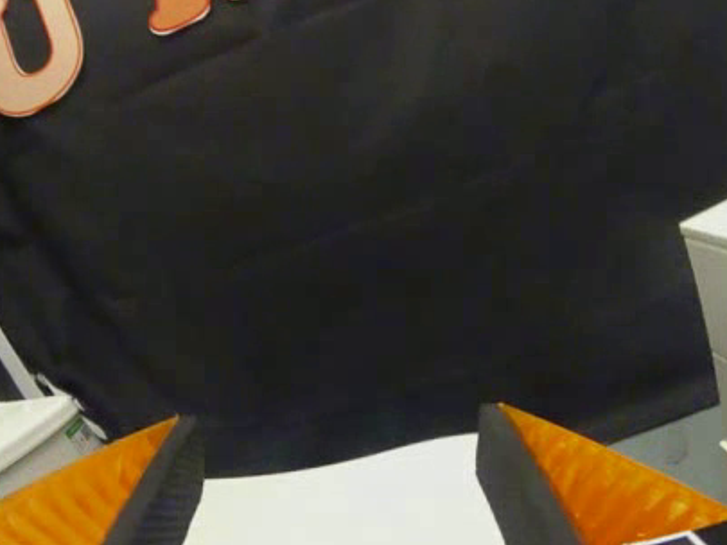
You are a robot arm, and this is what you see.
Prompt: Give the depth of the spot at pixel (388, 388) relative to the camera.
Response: Approx. 108.6 centimeters

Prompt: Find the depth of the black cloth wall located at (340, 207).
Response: Approx. 95.1 centimeters

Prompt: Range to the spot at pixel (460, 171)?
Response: Approx. 91.6 centimeters

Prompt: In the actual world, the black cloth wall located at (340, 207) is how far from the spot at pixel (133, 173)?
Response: Approx. 37.5 centimeters

